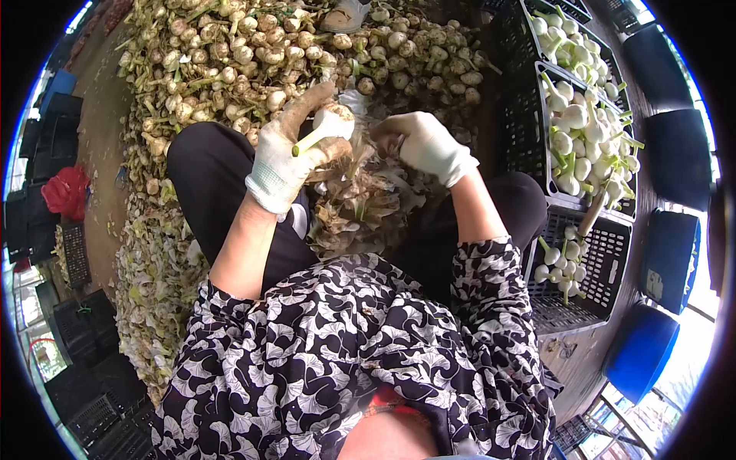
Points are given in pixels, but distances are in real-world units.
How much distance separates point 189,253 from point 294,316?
602mm

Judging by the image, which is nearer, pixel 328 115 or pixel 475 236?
pixel 328 115

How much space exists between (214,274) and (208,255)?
0.280 ft

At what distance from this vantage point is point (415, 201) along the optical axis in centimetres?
59.5

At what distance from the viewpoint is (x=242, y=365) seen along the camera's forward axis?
15.8cm

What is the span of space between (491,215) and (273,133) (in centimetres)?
26.5

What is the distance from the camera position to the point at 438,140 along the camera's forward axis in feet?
0.812

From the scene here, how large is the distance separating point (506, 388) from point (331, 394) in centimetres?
16.0

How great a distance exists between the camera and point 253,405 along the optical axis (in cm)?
12.9

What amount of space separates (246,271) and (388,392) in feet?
0.676

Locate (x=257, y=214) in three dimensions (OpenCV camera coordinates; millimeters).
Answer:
(-110, -24, 227)

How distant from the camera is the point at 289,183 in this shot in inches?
8.52

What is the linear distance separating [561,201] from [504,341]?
301 mm

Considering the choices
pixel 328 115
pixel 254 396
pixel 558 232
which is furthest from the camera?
pixel 558 232

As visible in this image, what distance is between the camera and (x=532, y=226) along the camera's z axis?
291mm

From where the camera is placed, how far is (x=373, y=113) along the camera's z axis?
58.1 cm

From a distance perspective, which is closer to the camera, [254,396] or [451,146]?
[254,396]

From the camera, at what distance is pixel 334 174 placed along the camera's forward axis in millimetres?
565

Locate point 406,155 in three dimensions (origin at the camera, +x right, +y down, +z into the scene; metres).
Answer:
(0.053, -0.102, 0.276)

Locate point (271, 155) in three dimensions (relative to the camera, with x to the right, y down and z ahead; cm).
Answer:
(-8.7, -7.9, 20.5)

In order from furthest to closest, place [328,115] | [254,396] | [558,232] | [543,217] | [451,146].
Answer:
1. [558,232]
2. [543,217]
3. [451,146]
4. [328,115]
5. [254,396]

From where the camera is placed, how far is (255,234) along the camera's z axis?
0.802ft

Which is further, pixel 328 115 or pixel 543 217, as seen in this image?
pixel 543 217
